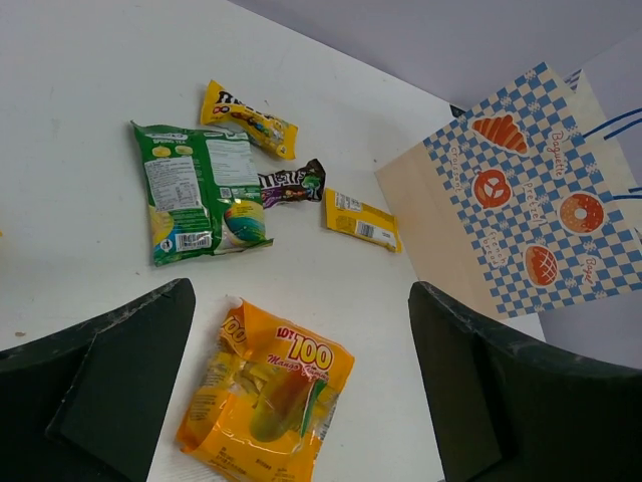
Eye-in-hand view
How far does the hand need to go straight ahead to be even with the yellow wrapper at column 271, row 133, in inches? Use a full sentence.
Moving straight along its axis, the tool tip reaches the level of the yellow wrapper at column 271, row 133 after 13.8 in.
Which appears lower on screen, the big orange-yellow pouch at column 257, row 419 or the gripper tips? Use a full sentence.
The big orange-yellow pouch at column 257, row 419 is lower in the shot.
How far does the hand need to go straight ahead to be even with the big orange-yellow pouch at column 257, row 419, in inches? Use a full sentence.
Moving straight along its axis, the tool tip reaches the level of the big orange-yellow pouch at column 257, row 419 after 0.8 in.
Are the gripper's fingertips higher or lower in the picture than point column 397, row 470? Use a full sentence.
The gripper's fingertips are higher in the picture.
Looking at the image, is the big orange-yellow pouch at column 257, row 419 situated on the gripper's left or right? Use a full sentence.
Relative to the end effector, the big orange-yellow pouch at column 257, row 419 falls on the left.
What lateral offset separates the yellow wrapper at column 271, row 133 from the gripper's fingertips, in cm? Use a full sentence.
Relative to the jaws, the side-to-side position of the yellow wrapper at column 271, row 133 is 5.2 cm to the left.
